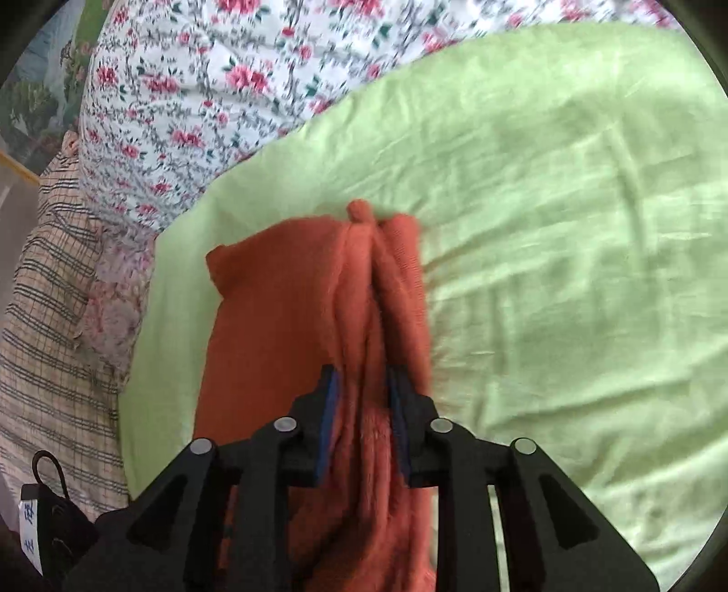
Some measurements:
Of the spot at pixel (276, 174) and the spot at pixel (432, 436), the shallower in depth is the spot at pixel (432, 436).
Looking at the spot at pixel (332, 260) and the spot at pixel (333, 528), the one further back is the spot at pixel (332, 260).
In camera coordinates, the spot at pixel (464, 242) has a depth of 0.142 m.
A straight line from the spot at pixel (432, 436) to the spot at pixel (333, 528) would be 0.066 m long.
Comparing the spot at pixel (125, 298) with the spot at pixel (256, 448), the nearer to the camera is the spot at pixel (256, 448).
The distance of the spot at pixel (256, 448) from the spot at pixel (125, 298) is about 0.778 m.
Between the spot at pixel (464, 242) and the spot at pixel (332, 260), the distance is 0.071 m.
